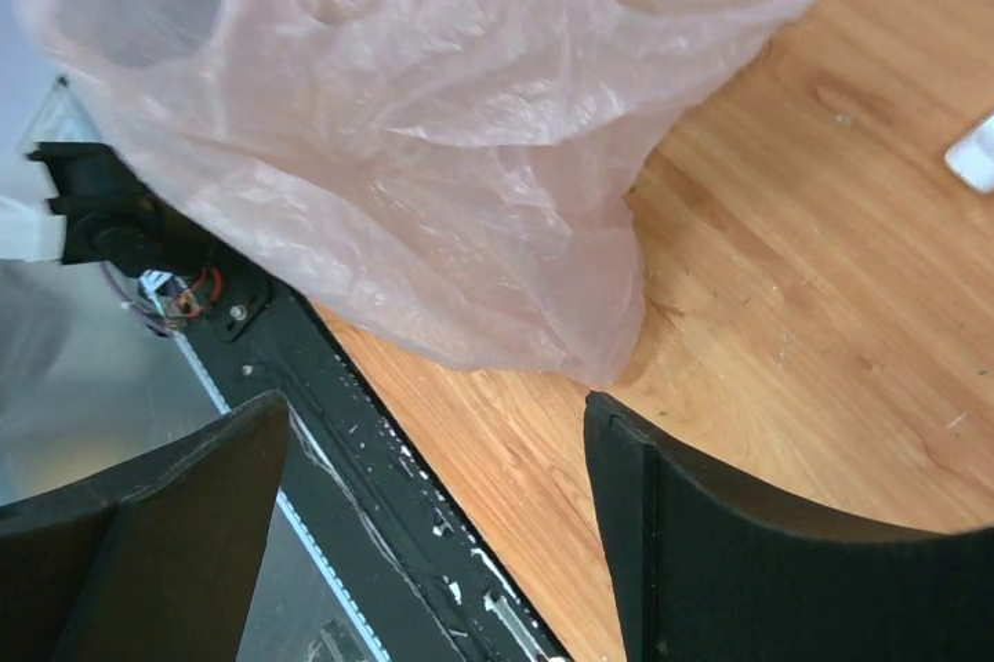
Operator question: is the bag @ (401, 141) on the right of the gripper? No.
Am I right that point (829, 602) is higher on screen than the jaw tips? No.
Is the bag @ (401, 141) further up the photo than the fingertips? Yes.
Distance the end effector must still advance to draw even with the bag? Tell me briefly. 192 mm ahead.
